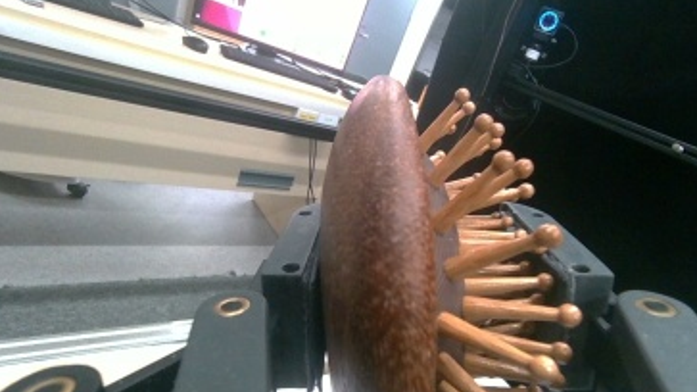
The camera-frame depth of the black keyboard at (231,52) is 55 in.
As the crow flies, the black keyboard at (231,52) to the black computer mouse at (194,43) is 5 in.
